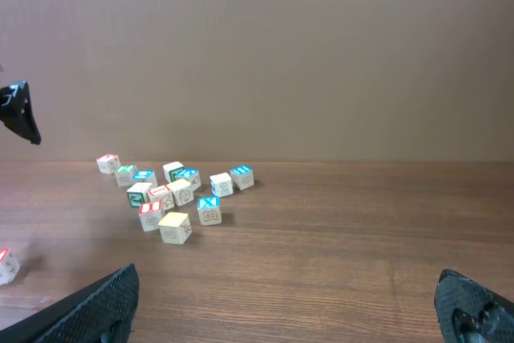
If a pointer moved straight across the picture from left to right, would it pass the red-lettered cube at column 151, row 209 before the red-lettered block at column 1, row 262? no
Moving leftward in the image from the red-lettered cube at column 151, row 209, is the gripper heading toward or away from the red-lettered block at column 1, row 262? toward
